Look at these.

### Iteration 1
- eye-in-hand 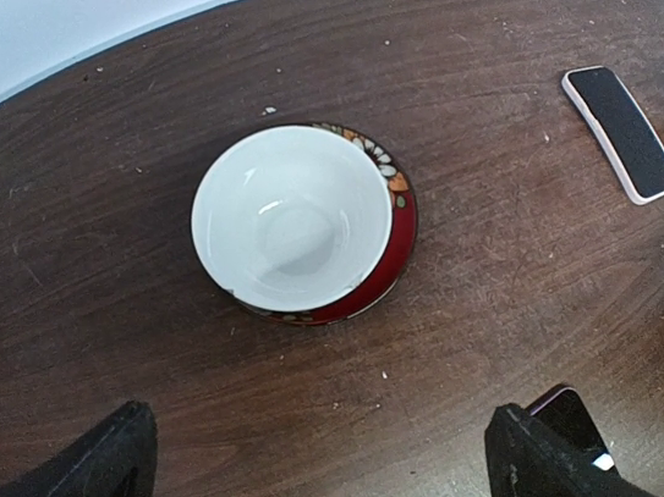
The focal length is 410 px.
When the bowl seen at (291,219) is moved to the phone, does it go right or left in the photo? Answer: Right

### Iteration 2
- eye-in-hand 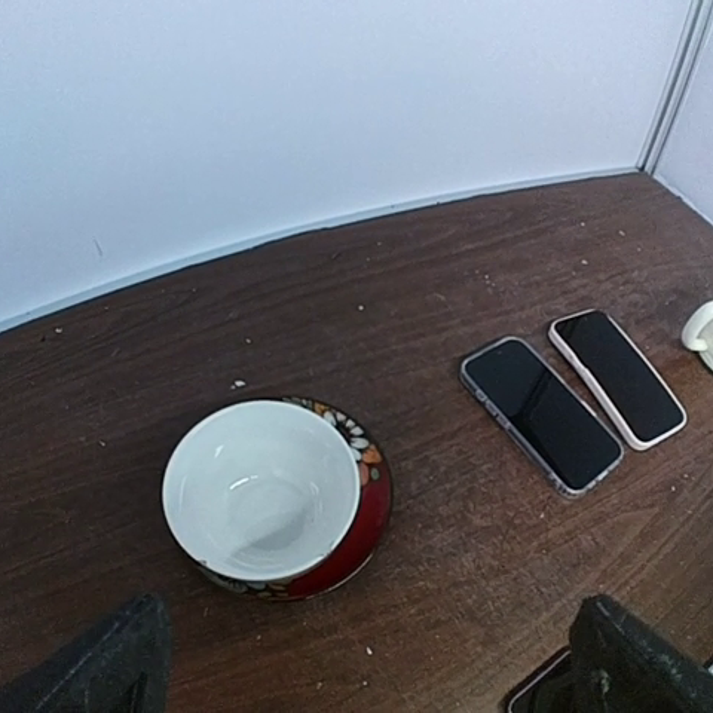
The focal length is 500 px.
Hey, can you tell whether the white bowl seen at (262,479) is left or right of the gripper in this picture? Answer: Left
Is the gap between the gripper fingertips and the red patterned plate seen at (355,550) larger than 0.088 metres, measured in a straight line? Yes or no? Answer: Yes

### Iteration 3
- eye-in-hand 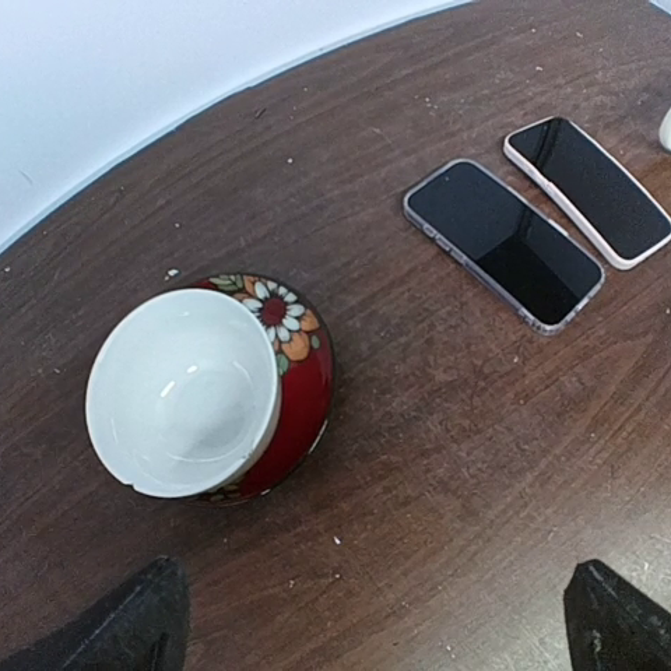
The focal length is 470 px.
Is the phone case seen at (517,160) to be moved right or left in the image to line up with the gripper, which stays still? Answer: Left
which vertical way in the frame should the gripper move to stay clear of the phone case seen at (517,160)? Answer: Down
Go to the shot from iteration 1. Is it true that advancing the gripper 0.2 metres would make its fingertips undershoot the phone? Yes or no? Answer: Yes
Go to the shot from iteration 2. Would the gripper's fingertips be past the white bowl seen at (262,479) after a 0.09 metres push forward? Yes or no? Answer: No
